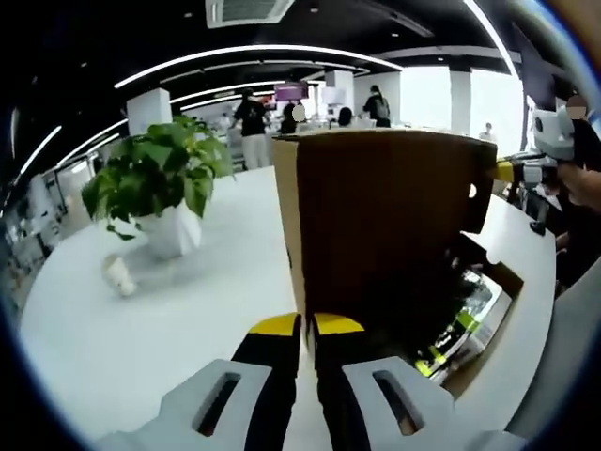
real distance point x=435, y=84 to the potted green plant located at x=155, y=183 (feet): 18.9
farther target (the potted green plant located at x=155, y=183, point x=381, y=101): point x=381, y=101
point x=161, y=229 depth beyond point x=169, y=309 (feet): 0.2
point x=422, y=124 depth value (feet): 13.4
